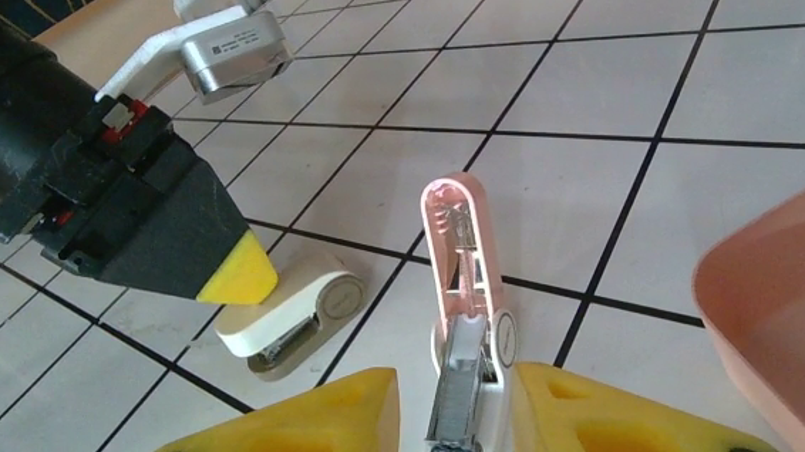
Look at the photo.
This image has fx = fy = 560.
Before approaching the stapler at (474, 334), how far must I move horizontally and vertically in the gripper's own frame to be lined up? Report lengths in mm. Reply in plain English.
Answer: The sideways and vertical offset from the gripper's axis to the stapler at (474, 334) is 11 mm right and 74 mm down.
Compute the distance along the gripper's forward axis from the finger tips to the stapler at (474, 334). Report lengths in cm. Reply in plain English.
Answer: The approach depth from the fingertips to the stapler at (474, 334) is about 10.0 cm.
